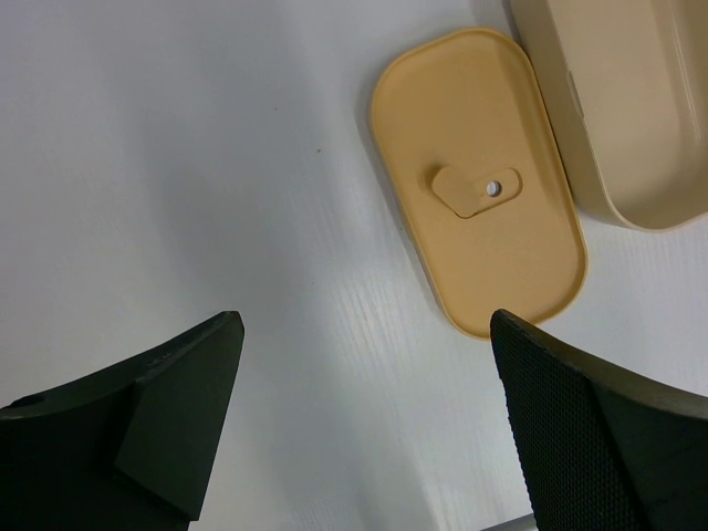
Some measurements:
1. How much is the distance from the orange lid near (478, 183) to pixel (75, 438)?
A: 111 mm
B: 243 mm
B
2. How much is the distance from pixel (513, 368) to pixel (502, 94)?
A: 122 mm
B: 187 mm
B
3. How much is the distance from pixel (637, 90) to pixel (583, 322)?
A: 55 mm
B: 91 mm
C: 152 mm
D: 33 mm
C
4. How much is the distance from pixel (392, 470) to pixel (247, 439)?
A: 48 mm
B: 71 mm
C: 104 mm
C
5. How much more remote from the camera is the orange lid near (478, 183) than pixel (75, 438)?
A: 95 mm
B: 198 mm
B
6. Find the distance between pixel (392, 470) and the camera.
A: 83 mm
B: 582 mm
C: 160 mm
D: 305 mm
D
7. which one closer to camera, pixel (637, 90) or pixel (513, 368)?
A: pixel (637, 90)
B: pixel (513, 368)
B
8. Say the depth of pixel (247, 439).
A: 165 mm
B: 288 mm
B
